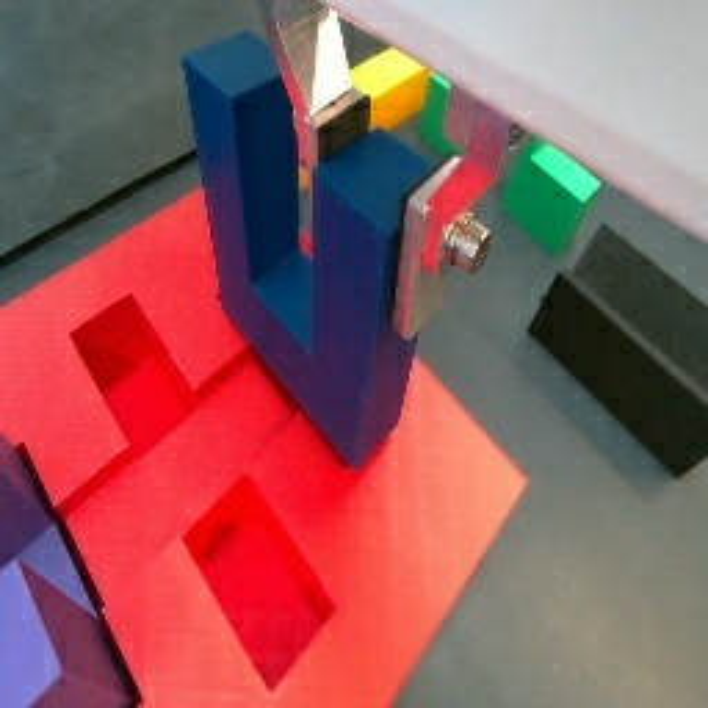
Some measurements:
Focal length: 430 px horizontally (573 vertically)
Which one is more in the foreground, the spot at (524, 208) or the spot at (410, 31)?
The spot at (410, 31).
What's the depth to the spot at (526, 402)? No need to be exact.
29 centimeters.
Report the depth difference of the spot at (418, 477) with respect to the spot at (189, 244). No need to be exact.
-5 centimeters.
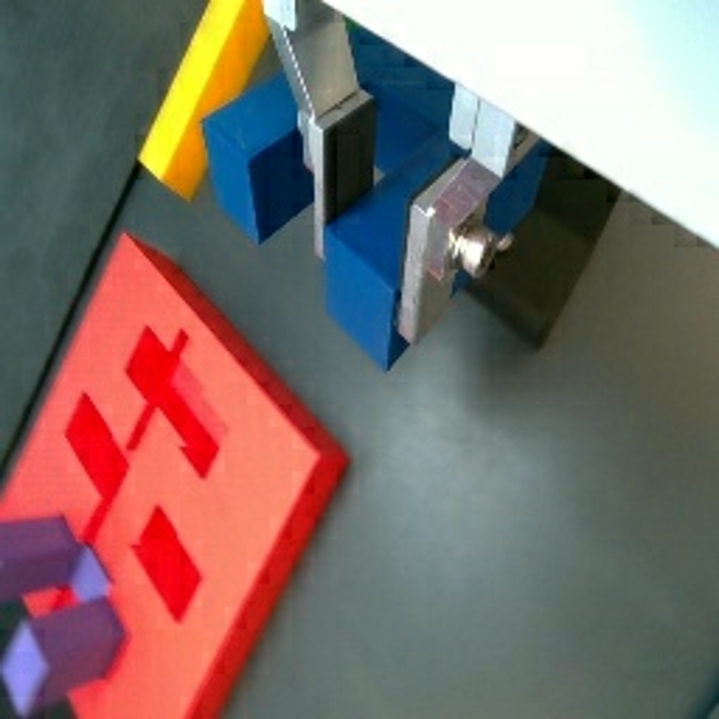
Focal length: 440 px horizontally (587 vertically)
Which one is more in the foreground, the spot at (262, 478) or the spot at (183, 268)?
The spot at (262, 478).
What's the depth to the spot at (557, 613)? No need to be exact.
26 centimeters.
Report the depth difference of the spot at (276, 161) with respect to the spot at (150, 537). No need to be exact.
-15 centimeters.
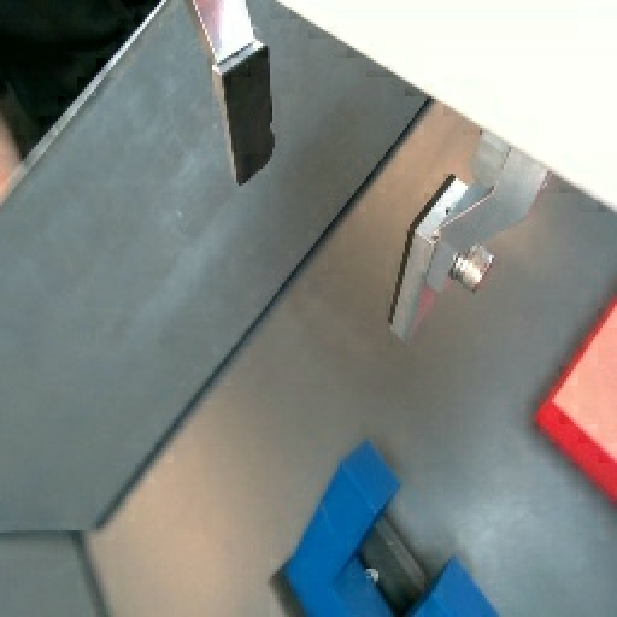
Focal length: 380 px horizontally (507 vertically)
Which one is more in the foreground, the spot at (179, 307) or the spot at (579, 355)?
The spot at (579, 355).
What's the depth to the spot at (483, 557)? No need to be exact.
27 centimeters.
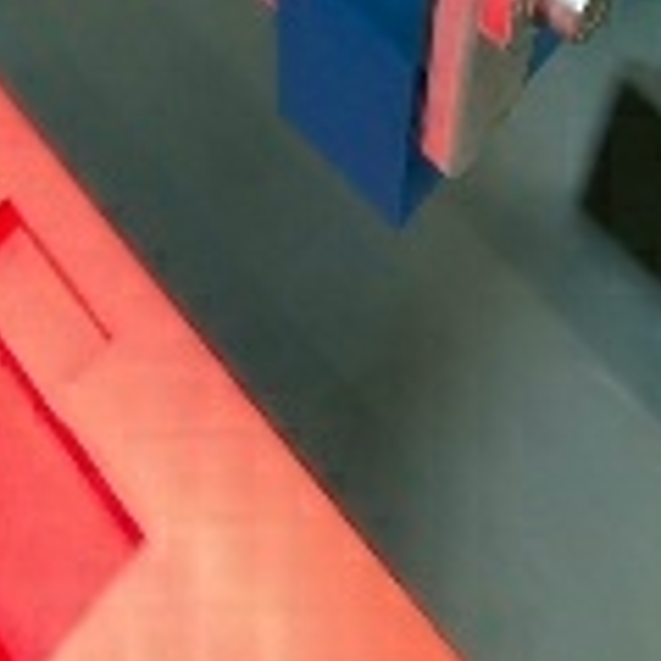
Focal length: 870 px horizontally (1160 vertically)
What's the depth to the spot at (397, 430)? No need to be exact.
25 centimeters.
